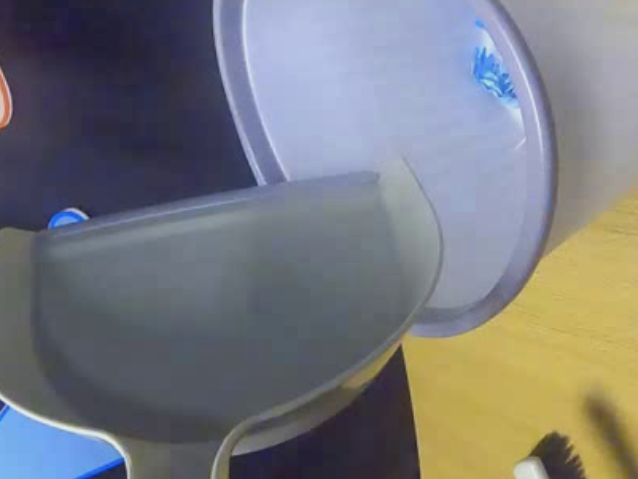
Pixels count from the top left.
> Depth reading at the spot at 600,349?
[A] 44.0 centimetres
[B] 11.5 centimetres
[C] 22.5 centimetres
[A] 44.0 centimetres
> In this image, which is closer: the spot at 118,51 or the spot at 536,210?
[A] the spot at 118,51
[B] the spot at 536,210
[B] the spot at 536,210
> Could you estimate how far the spot at 514,406 is from the camera?
[A] 18.3 centimetres
[B] 32.8 centimetres
[C] 106.1 centimetres
[D] 59.0 centimetres
[D] 59.0 centimetres
